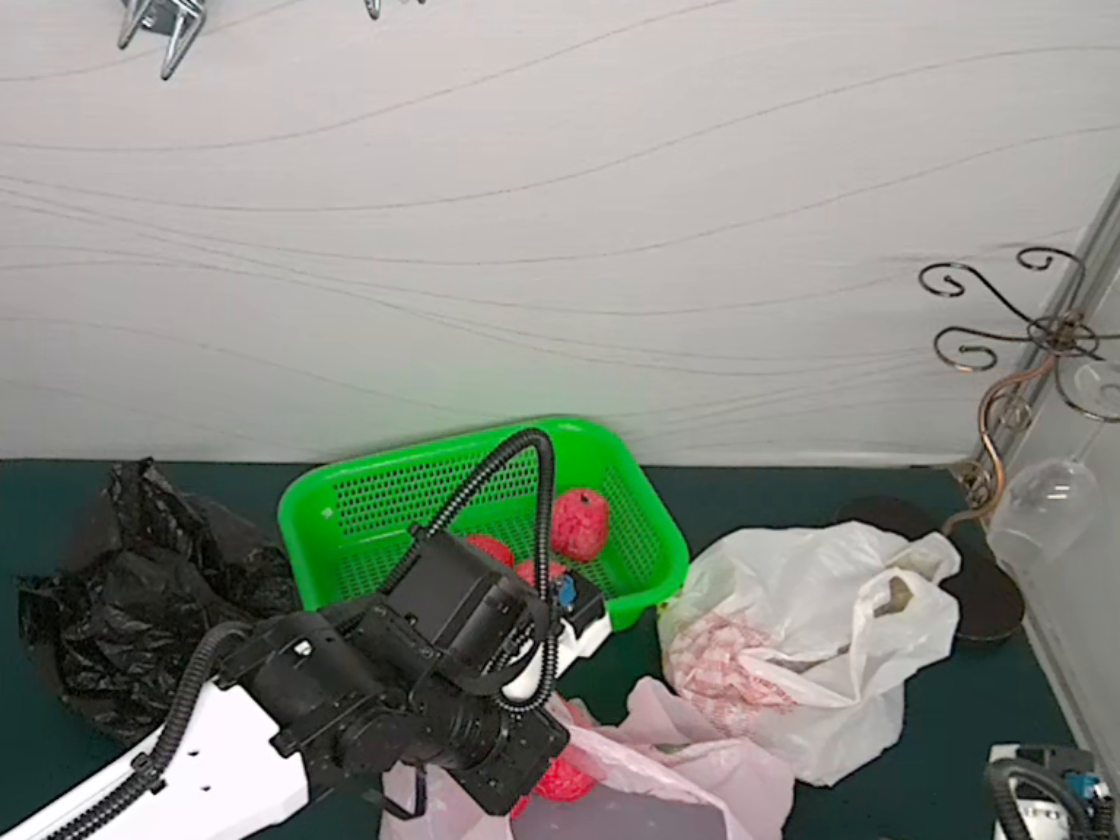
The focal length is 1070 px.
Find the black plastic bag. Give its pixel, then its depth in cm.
(124, 619), 97.7 cm
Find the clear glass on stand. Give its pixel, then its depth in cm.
(1052, 499), 89.6 cm
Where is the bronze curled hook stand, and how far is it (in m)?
(1052, 311), 1.097 m
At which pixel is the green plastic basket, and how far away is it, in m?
(356, 519), 1.158 m
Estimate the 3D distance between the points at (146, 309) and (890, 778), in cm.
86.4
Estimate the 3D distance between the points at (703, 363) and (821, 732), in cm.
45.7
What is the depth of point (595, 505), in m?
1.137
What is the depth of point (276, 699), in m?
0.502
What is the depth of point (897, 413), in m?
1.264
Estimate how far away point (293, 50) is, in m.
0.897
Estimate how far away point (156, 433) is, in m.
1.224
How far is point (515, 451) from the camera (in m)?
0.572
